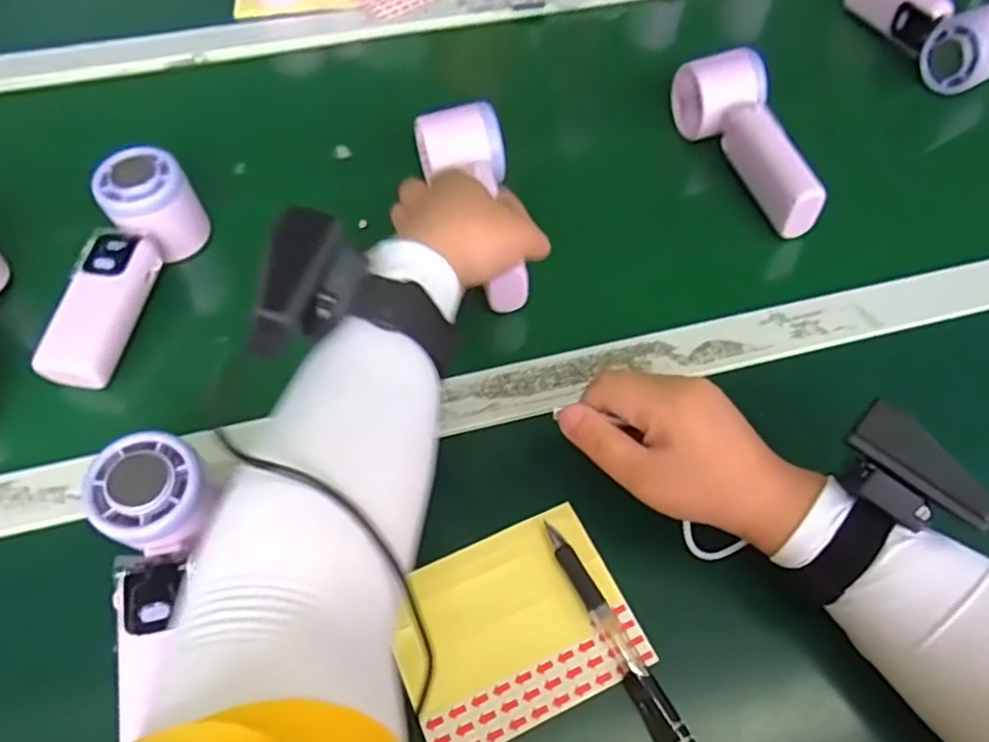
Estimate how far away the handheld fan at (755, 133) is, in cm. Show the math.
Opposite edges: (703, 56), (791, 239)
Real size ≈ 15.1 cm
Size in pixels = √((791 - 703)² + (239 - 56)²) = 203 px
Focal length ≈ 670 px
Depth = focal length · real size / size in pixels = 670 · 15.1 / 203 = 49.8 cm
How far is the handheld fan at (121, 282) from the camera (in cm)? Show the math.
Opposite edges: (167, 151), (88, 390)
Real size ≈ 16.3 cm
Size in pixels = √((167 - 88)² + (390 - 151)²) = 252 px
Depth = focal length · real size / size in pixels = 670 · 16.3 / 252 = 43.3 cm
